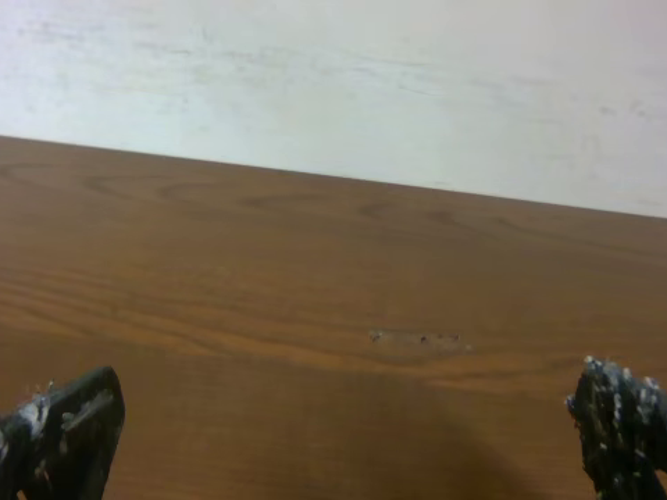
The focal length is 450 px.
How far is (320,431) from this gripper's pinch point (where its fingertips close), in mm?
202

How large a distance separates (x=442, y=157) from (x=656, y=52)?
25.1 cm

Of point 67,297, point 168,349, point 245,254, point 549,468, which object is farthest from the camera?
point 245,254

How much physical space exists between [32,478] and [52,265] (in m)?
0.381

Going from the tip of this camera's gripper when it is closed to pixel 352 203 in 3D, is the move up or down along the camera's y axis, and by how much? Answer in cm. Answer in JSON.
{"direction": "up", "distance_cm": 9.0}

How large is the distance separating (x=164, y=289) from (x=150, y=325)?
0.148 feet

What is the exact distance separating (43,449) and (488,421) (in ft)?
0.921

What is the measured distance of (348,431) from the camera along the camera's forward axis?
0.925 ft

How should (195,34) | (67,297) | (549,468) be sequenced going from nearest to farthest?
(549,468) < (67,297) < (195,34)

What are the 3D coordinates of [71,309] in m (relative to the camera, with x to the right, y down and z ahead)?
(-0.204, 0.046, 0.352)

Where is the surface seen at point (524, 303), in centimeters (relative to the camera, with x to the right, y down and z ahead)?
(17.4, 4.9, 40.8)

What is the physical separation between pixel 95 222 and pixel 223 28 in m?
0.259

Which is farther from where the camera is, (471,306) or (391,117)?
(391,117)

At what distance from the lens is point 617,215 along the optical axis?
1.914 feet

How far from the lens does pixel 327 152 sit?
573 mm

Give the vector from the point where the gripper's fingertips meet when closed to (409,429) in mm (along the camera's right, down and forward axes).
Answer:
(47, 80, 191)

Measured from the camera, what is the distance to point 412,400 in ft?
1.004

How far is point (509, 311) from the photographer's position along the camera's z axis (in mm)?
396

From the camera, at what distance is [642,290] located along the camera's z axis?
442 millimetres

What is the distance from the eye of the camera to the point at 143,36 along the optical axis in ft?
1.725

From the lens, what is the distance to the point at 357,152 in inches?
22.41

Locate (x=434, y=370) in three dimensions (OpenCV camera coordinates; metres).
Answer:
(0.074, 0.088, 0.331)

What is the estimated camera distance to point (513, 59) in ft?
1.629

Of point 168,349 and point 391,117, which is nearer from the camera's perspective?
point 168,349

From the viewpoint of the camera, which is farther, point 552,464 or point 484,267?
point 484,267

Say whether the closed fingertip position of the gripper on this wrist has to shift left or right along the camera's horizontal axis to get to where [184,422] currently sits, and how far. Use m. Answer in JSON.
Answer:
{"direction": "left", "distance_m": 0.093}

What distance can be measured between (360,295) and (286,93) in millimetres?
281
